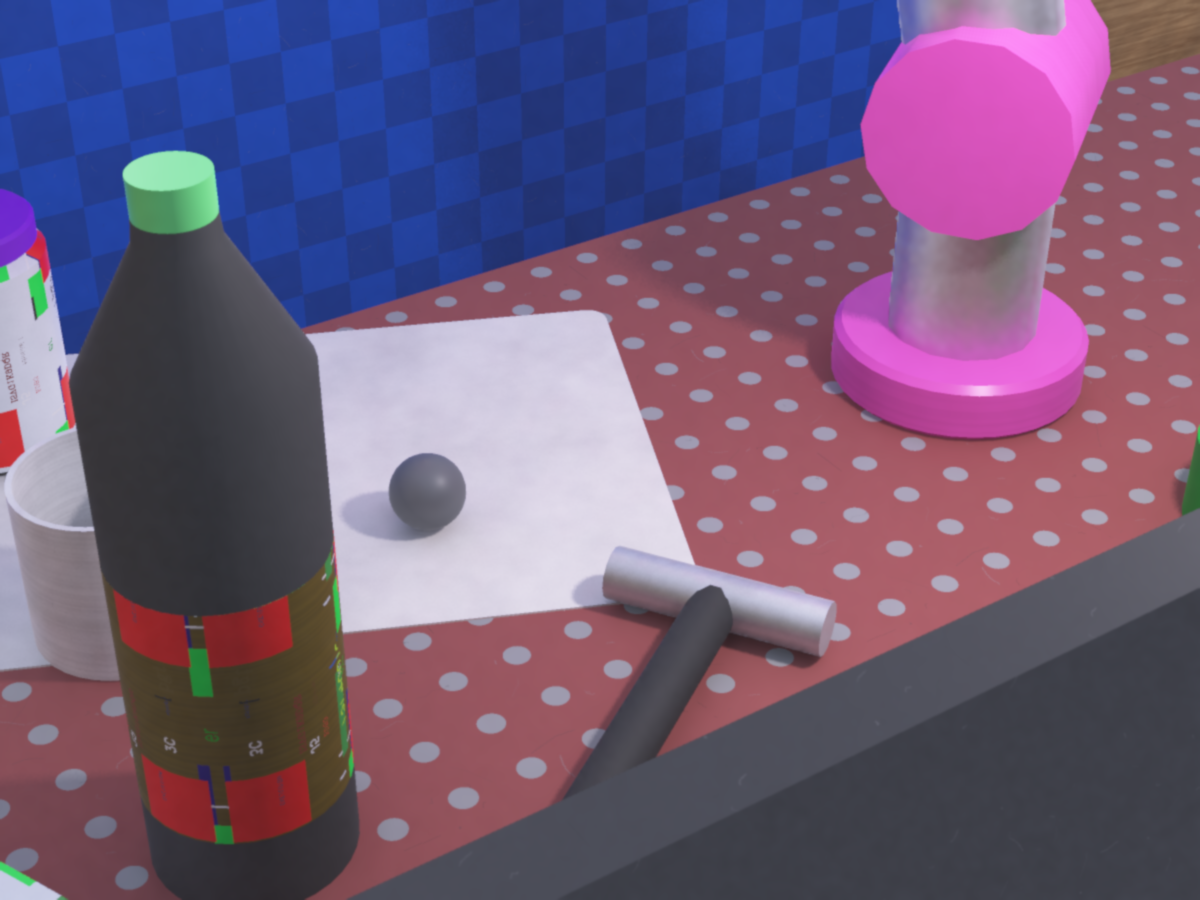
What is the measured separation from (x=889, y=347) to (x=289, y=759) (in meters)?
0.48

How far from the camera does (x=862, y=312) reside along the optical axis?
3.710ft

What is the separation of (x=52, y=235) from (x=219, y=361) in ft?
2.55

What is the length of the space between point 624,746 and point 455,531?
20.8 centimetres

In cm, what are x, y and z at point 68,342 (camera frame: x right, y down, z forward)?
(-38.9, -7.9, 143.7)

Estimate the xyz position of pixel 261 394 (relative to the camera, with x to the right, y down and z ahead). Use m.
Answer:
(-0.116, -0.019, 0.675)

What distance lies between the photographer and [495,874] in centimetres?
34.6

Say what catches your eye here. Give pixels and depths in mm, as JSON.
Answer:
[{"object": "hammer", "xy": [690, 645], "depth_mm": 897}, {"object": "bottle", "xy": [217, 553], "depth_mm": 694}]

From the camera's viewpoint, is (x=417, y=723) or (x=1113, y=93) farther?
(x=1113, y=93)

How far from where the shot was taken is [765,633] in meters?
0.93

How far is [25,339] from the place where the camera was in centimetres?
101.2

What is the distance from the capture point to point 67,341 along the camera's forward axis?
143.6 centimetres

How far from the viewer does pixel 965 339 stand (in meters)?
1.08

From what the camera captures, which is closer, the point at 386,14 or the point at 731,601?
the point at 731,601

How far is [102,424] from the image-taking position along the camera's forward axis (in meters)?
0.67

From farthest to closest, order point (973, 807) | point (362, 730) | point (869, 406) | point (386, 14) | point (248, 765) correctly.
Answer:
1. point (386, 14)
2. point (869, 406)
3. point (362, 730)
4. point (248, 765)
5. point (973, 807)

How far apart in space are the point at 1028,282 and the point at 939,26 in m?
0.16

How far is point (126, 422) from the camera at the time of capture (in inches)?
26.29
